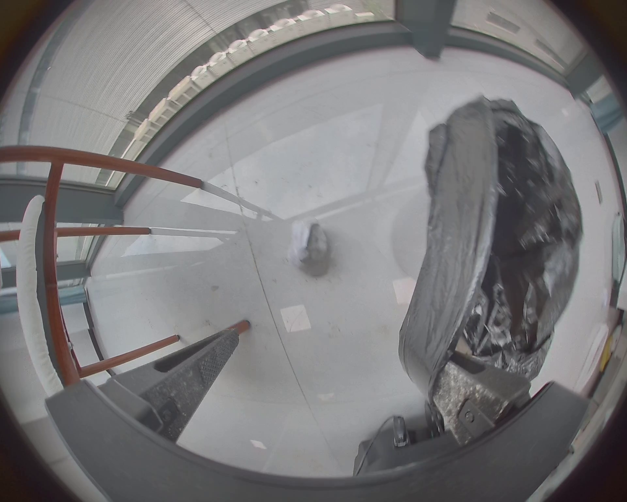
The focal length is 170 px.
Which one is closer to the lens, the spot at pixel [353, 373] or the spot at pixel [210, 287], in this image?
the spot at pixel [353, 373]
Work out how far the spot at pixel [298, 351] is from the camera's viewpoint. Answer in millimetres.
385 mm
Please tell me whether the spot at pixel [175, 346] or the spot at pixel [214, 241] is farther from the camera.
the spot at pixel [175, 346]
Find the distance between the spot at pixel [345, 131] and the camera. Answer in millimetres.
333 mm
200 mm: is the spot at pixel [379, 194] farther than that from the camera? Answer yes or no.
yes
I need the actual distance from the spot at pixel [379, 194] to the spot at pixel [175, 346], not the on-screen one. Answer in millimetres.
887 mm
